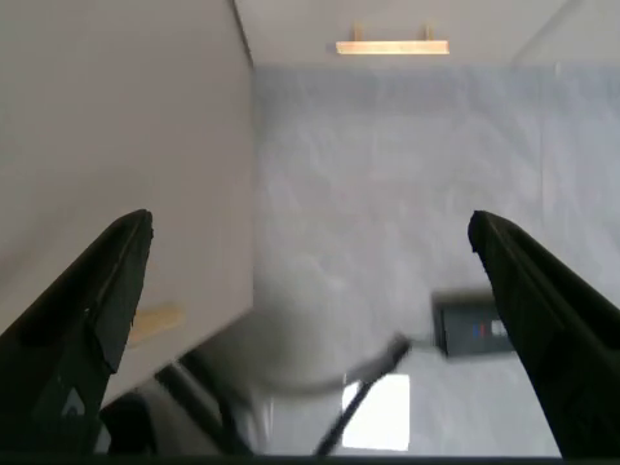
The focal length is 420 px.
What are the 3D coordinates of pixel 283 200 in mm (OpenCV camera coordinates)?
(-50, -58, 776)

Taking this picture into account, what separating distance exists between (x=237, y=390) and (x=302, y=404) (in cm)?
12.3

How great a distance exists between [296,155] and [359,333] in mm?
344

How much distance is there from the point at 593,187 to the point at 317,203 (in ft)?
1.603

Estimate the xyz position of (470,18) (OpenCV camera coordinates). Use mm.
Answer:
(213, -285, 574)

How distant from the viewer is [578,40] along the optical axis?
64.5 cm

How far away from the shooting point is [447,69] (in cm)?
78.6

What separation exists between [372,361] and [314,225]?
265mm

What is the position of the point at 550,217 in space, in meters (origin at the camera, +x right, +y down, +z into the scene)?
(0.425, -0.026, 0.774)

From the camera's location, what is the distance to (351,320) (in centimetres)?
77.1

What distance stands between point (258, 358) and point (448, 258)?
0.388 m

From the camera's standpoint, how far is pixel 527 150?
0.779 meters

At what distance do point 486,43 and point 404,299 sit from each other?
430 millimetres

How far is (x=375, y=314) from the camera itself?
2.526ft

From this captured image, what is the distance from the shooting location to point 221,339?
77.7 cm

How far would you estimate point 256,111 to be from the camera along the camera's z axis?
78.5 centimetres

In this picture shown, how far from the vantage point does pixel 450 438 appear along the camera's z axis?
0.746m

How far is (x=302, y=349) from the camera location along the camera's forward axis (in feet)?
2.530
